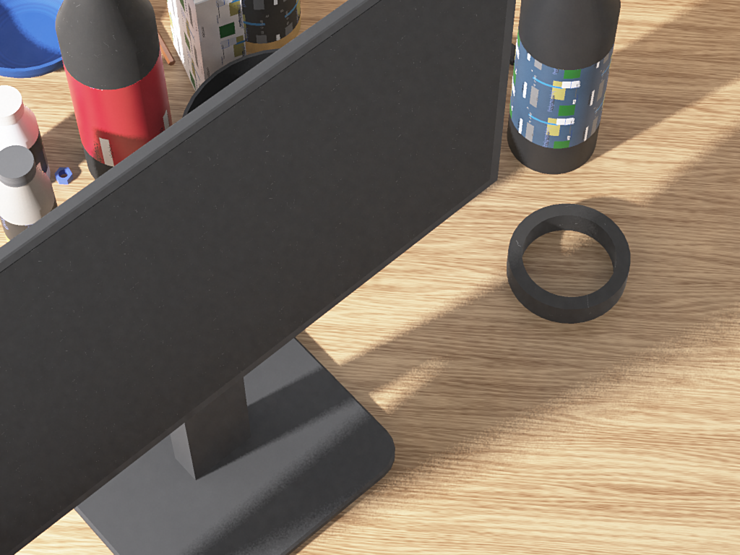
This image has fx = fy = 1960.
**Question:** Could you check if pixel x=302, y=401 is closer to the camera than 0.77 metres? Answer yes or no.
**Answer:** No.

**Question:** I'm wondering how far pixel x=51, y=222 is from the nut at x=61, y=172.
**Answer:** Estimated: 0.58 metres.

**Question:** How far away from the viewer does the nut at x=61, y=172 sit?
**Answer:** Approximately 1.64 metres.

